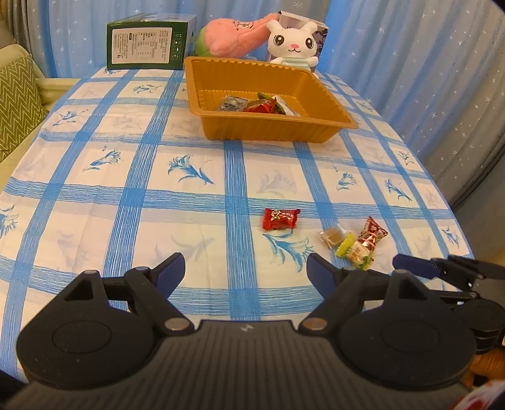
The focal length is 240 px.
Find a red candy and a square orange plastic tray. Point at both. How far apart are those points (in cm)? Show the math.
Red candy: pixel (276, 218), depth: about 25.1 cm
Square orange plastic tray: pixel (213, 79), depth: about 41.6 cm
Gap across the image: about 27.4 cm
Depth gap = 41.6 - 25.1 = 16.5 cm
Total distance = sqrt(gap across the image^2 + depth gap^2) = sqrt(27.4^2 + 16.5^2) = 32.0 cm
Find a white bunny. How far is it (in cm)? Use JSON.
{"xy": [293, 47], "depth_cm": 46.6}
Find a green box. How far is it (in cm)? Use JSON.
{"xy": [141, 40], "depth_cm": 41.5}
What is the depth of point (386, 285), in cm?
8.0
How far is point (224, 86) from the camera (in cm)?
43.2
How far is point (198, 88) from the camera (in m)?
0.416
